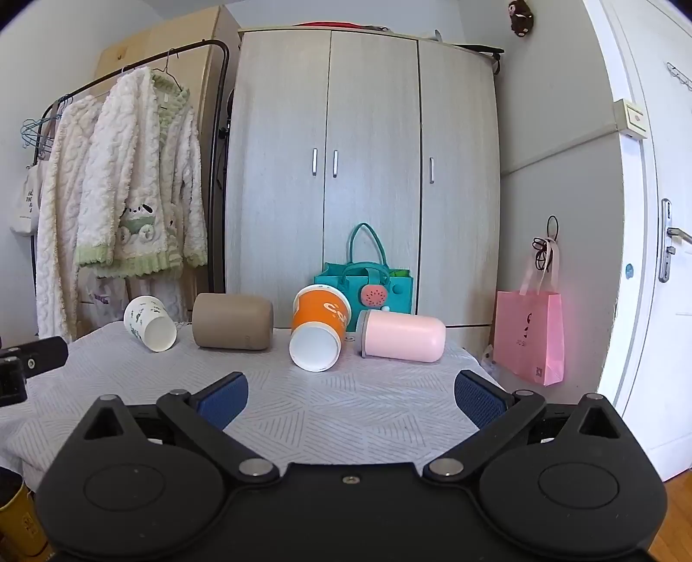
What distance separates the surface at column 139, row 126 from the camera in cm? 65.0
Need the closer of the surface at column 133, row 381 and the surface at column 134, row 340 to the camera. surface at column 133, row 381
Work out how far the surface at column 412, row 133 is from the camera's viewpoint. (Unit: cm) 105.8
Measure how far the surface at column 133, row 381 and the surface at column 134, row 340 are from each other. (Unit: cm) 14.7
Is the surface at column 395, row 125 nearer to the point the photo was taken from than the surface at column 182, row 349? nope
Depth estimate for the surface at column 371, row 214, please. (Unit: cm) 110.4
